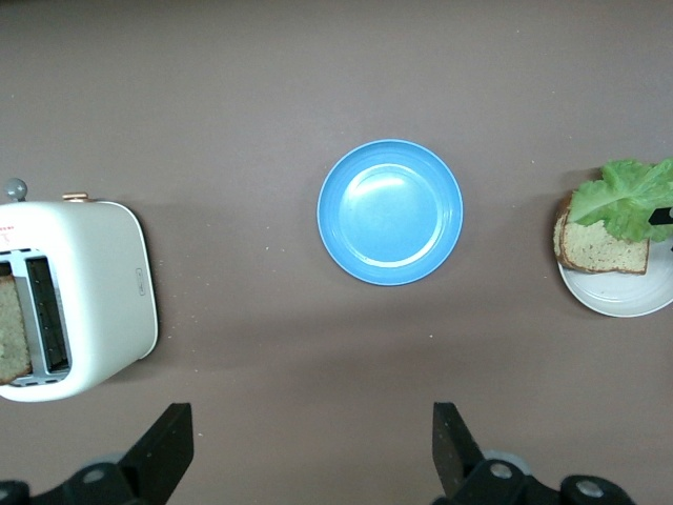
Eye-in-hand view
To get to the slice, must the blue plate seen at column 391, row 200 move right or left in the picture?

left

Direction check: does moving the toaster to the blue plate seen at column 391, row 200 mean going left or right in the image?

right

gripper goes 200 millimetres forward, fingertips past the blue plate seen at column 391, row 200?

Nope

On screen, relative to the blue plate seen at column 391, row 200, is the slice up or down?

down

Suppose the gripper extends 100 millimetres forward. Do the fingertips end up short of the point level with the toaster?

Yep

